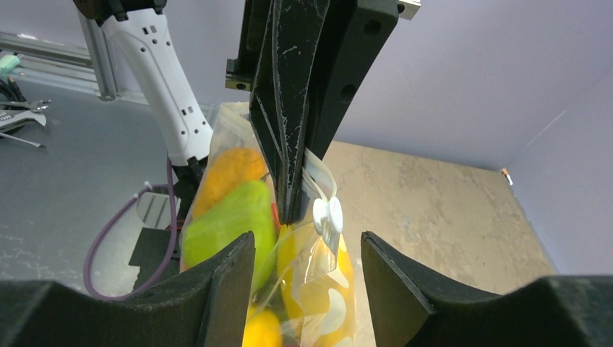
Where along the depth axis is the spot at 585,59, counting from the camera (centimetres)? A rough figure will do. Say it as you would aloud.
sixty-six centimetres

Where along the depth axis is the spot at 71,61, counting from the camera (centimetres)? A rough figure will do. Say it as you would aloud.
seventy centimetres

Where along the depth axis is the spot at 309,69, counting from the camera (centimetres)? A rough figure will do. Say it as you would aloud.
fifteen centimetres

